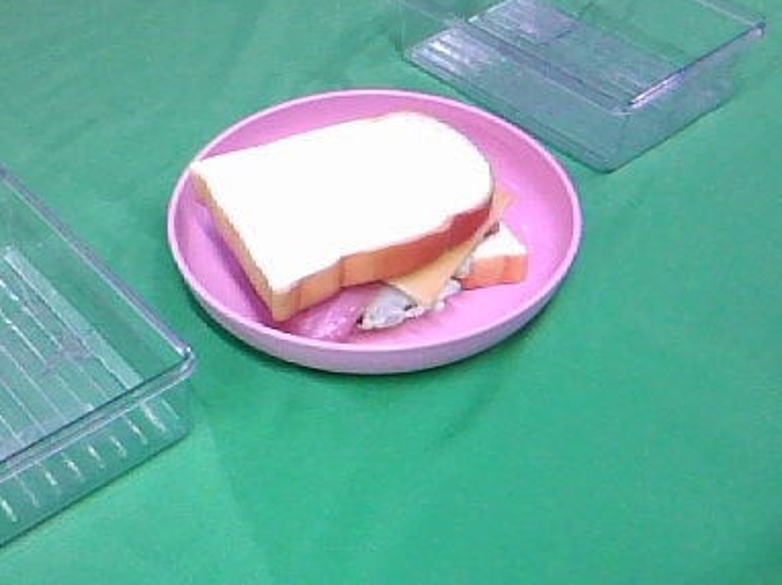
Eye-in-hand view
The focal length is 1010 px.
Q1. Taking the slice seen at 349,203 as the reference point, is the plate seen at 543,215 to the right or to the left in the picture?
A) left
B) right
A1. B

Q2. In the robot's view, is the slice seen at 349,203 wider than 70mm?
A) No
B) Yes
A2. B

